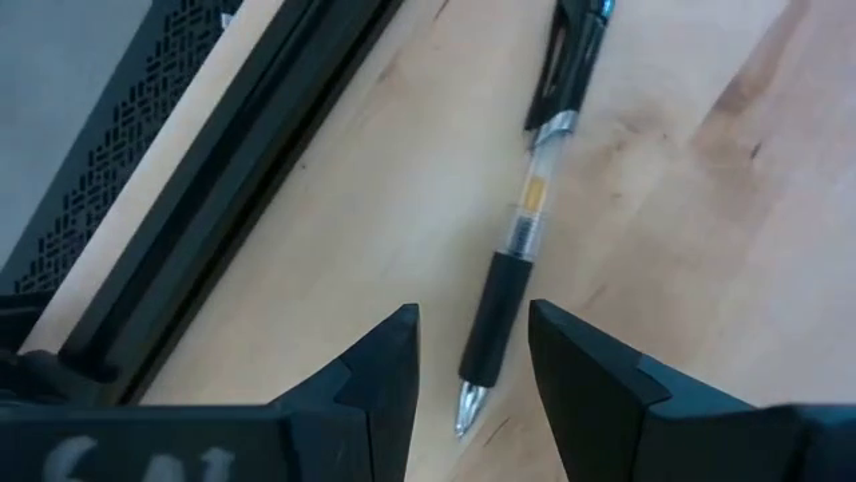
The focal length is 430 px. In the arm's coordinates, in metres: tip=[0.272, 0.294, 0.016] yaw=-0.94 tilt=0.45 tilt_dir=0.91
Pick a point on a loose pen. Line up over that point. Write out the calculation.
Loose pen: at (515, 289)
Where the gripper would land: (473, 317)
Error right in the image ≈ 0.012 m
Error up in the image ≈ 0.008 m
Image right, in the arm's axes = (cos(yaw), sin(yaw)) = (cos(-0.94), sin(-0.94)) = (0.590, -0.808)
Image up, in the arm's axes = (-sin(yaw), cos(yaw)) = (0.808, 0.590)
Move = error right × image right + error up × image up = 0.012 × (0.590, -0.808) + 0.008 × (0.808, 0.590) = (0.014, -0.005) m
New position = tip + move = (0.272, 0.294) + (0.014, -0.005) = (0.286, 0.289) m
Distance to move = √(0.014² + (-0.005)²) = 0.015 m
Lined up to begin with (within 0.02 m)? 0.015 < 0.02, so yes
